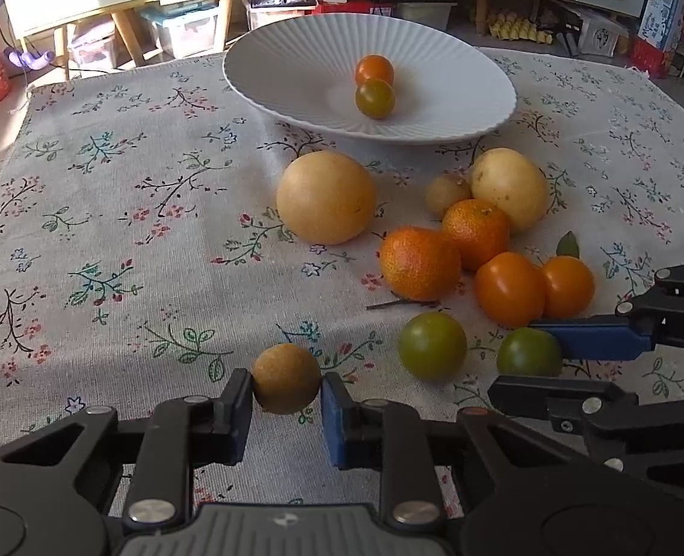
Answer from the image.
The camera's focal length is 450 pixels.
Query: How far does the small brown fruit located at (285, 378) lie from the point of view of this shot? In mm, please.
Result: It's 146 mm away.
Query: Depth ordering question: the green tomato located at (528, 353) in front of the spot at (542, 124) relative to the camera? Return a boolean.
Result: true
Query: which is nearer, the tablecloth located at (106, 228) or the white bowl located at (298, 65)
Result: The tablecloth sits closer.
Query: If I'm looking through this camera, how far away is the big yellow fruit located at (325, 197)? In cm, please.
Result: Around 21.1 cm.
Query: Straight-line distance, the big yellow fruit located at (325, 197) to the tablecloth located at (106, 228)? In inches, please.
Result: ~4.8 in
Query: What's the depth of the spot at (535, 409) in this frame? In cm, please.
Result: I'd estimate 15.0 cm.
